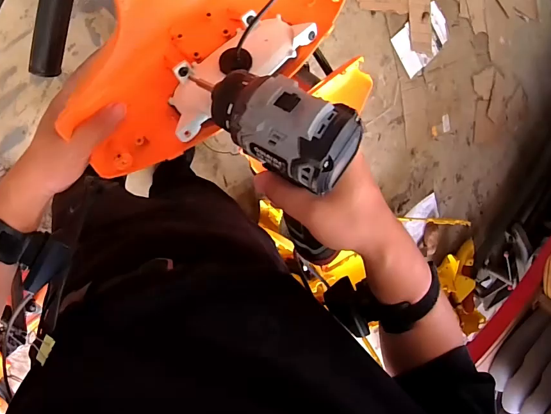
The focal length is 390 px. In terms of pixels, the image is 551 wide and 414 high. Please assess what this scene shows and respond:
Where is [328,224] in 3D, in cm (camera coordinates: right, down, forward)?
(4.1, 1.4, 30.3)

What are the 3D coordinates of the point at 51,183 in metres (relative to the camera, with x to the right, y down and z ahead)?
(-0.193, -0.017, 0.302)

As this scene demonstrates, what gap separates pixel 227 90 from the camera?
0.271 meters

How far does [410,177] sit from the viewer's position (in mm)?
1807

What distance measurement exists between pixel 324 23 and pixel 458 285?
2040 millimetres

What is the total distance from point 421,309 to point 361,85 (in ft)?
1.703

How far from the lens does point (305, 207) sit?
0.303 metres

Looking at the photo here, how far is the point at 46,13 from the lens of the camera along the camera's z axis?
289 mm

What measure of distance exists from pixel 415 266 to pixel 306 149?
0.538ft

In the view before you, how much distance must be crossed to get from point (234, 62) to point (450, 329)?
0.333 metres

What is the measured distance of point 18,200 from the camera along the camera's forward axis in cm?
28.8

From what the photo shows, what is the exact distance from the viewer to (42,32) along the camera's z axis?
0.298 metres

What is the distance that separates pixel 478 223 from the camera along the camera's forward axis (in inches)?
85.06

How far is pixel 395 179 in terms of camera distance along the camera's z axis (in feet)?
5.720

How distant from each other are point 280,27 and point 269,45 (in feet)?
0.082

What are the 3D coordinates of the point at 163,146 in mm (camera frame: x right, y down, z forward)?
(-95, -52, 325)

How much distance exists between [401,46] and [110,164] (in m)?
1.574

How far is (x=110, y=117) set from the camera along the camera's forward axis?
0.312 meters
